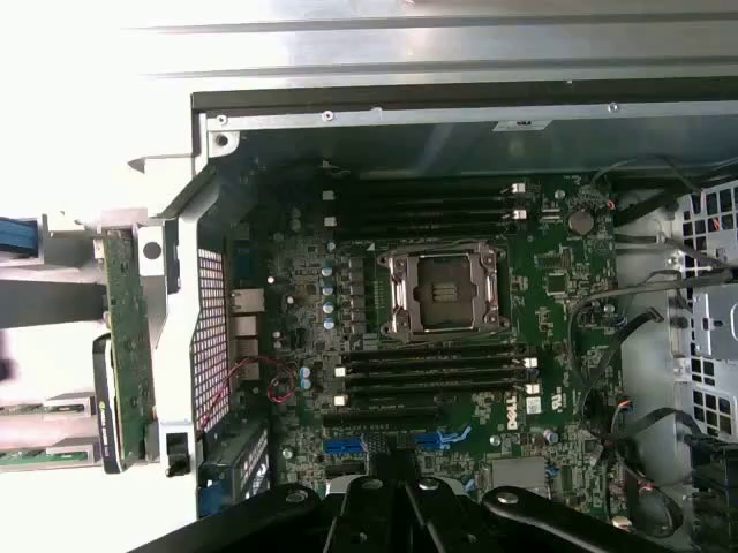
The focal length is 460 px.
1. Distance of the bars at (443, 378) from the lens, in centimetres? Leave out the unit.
36.0
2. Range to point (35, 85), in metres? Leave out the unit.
0.378
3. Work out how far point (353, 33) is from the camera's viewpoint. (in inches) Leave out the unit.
15.2
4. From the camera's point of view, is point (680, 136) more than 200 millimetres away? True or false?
True
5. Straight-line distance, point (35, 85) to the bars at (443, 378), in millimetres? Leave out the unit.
418
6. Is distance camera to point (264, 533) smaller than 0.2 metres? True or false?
True
